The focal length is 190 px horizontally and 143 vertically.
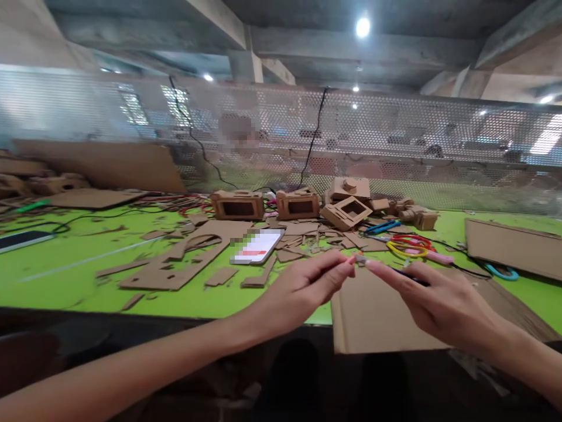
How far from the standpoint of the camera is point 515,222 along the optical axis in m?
0.53

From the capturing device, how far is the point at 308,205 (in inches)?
25.22

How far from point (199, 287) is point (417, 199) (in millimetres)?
983

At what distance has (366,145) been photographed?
678.4 centimetres

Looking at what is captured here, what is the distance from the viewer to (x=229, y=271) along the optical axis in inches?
17.50

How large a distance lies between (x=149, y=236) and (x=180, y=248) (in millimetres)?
157

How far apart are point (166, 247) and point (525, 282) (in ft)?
2.83

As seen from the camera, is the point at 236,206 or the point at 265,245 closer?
the point at 265,245

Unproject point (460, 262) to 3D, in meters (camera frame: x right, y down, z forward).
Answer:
(0.435, 0.171, 0.352)

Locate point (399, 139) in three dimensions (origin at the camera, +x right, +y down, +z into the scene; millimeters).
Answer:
(4312, -3571, 6022)

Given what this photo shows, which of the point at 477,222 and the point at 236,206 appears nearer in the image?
the point at 477,222

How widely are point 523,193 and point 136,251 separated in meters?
1.88

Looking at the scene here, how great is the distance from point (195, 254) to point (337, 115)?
8.04 metres

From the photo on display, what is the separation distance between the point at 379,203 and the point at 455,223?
0.33 m

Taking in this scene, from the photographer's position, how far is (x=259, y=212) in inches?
25.78

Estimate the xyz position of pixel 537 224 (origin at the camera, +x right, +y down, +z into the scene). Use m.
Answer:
(1.032, 0.070, 0.490)

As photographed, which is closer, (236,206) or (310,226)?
(310,226)

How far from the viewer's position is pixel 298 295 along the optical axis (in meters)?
0.15

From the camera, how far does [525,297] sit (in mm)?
252

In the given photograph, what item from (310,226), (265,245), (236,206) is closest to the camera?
(265,245)

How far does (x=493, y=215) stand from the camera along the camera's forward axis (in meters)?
0.60

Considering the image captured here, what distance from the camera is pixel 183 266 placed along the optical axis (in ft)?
1.60

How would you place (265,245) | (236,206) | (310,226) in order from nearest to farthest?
(265,245), (310,226), (236,206)
